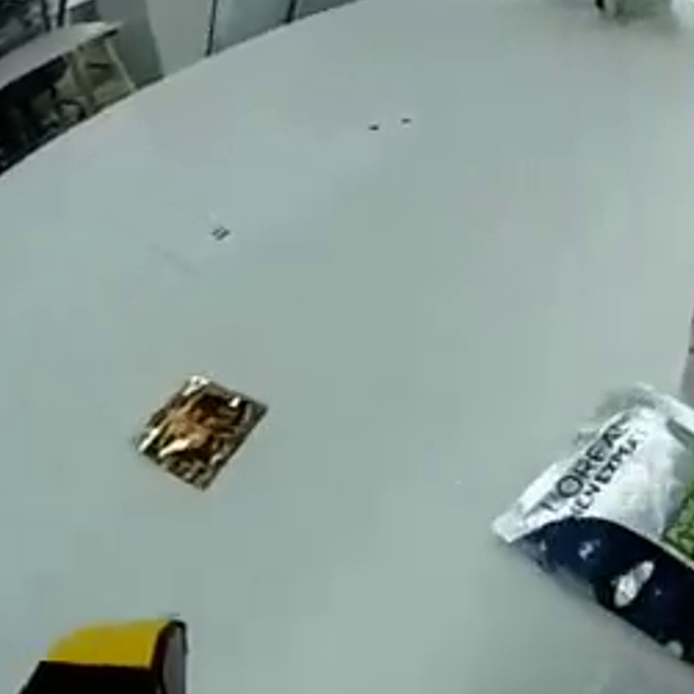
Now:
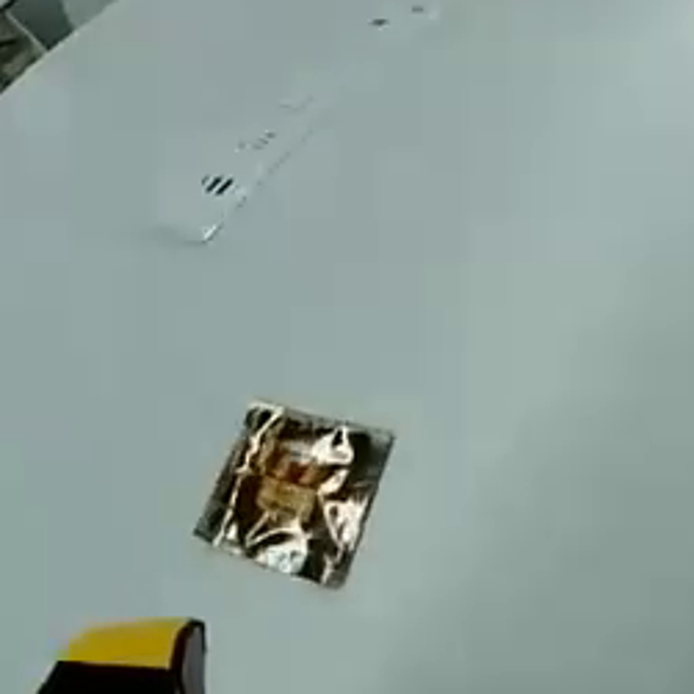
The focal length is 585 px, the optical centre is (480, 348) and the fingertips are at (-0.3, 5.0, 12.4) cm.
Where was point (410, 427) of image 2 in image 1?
[284, 405]
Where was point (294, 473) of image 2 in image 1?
[201, 418]
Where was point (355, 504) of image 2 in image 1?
[230, 441]
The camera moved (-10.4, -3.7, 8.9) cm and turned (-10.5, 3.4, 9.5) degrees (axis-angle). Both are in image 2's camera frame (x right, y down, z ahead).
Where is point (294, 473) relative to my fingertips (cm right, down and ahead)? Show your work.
Match in image 1: (201, 418)
Lens distortion: too large to triangulate
Depth ~ 21.6 cm
Right of the camera ~ -7.3 cm
Down from the camera ~ 4.9 cm
From the fingertips = (right, down, depth) - fingertips = (-7.3, 4.9, 21.6) - (-0.3, 5.0, 12.4) = (-7.0, -0.1, 9.2) cm
Between the fingers? no
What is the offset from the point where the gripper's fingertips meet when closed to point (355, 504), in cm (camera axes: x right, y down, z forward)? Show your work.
Match in image 1: (230, 441)
Lens distortion: too large to triangulate
Depth ~ 20.7 cm
Right of the camera ~ -4.6 cm
Down from the camera ~ 5.7 cm
From the fingertips = (right, down, depth) - fingertips = (-4.6, 5.7, 20.7) - (-0.3, 5.0, 12.4) = (-4.3, 0.7, 8.3) cm
Between the fingers? no
